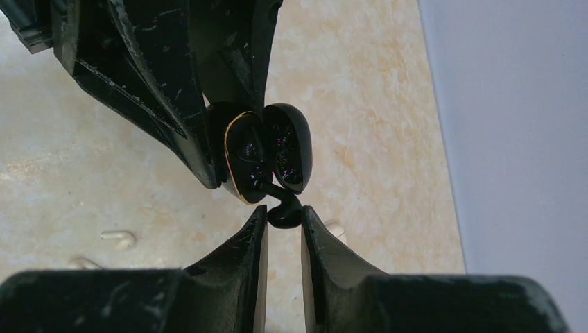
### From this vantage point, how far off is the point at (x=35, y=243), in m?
Close to 0.279 m.

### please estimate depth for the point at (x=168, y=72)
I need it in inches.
Maybe 3.7 in.

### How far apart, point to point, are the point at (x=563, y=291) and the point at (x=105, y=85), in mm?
It comes to 745 mm.

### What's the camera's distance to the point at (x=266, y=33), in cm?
It's about 12.1 cm away.

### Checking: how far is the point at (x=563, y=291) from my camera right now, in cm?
Close to 53.6 cm.

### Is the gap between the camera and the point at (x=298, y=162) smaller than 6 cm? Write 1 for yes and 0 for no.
0

